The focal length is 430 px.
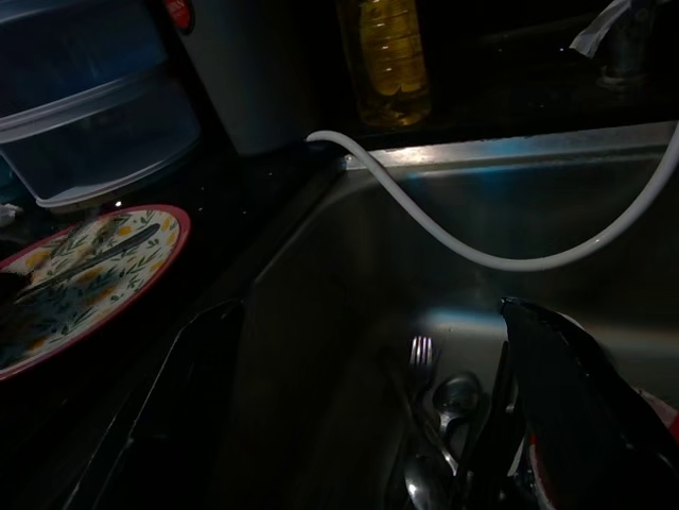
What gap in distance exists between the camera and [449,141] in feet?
1.28

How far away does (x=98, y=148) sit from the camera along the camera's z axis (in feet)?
1.61

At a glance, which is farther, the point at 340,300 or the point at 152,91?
the point at 152,91

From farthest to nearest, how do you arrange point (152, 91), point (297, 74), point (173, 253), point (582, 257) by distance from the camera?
point (152, 91), point (297, 74), point (582, 257), point (173, 253)

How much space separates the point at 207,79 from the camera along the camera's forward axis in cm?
44.3

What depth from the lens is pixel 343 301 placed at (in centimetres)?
41.5

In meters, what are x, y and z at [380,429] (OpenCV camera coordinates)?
(0.038, 0.165, 0.389)

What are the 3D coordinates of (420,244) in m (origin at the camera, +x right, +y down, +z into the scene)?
(0.080, -0.003, 0.417)

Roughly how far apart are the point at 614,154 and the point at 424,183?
0.485 feet

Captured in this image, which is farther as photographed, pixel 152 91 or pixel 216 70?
pixel 152 91

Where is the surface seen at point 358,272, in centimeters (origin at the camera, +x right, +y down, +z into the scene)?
(1.9, 2.4, 42.0)

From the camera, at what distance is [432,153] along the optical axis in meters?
0.39

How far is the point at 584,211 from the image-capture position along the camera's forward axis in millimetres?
349

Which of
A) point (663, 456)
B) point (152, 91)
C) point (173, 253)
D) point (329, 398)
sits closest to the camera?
point (663, 456)

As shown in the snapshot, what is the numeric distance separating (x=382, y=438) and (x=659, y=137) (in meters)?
0.32

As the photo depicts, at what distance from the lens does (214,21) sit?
0.40 metres

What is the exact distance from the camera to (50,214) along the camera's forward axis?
1.714ft

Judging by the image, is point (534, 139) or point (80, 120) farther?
point (80, 120)

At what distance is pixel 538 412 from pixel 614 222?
296mm

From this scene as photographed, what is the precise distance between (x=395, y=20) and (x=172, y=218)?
263 millimetres

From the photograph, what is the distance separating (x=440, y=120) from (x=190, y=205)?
253 mm

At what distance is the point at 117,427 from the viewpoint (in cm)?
6.5

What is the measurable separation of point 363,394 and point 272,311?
0.472 ft
